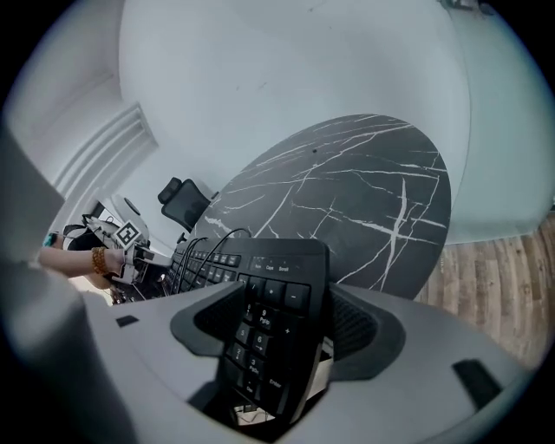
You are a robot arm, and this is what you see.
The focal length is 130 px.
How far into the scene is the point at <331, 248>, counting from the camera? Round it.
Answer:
13 cm
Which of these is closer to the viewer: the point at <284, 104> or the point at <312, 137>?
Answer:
the point at <312, 137>
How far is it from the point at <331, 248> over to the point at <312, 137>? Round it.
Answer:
43 cm
